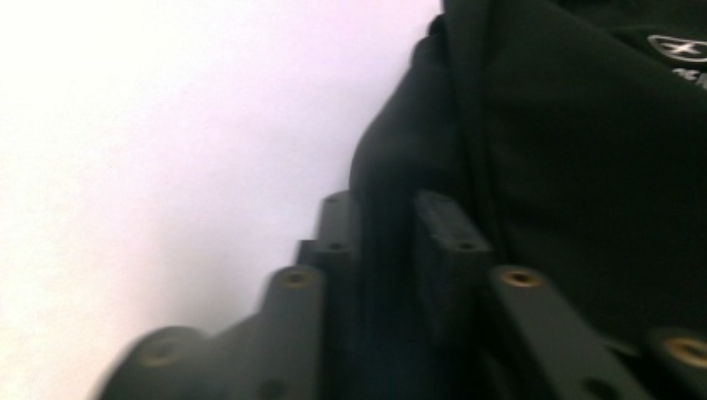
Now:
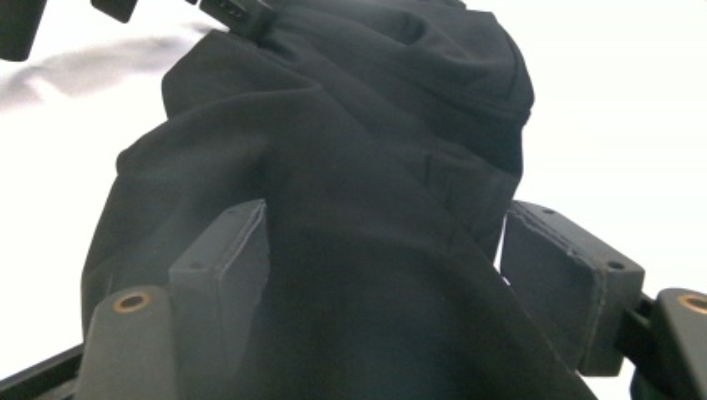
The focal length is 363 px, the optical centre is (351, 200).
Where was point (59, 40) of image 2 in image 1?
out of view
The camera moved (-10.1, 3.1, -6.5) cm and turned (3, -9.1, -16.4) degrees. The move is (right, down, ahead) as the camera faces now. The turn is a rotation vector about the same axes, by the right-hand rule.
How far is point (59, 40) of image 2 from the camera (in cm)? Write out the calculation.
Match in image 1: out of view, so can't triangulate
Depth by eye ≈ 23.3 cm
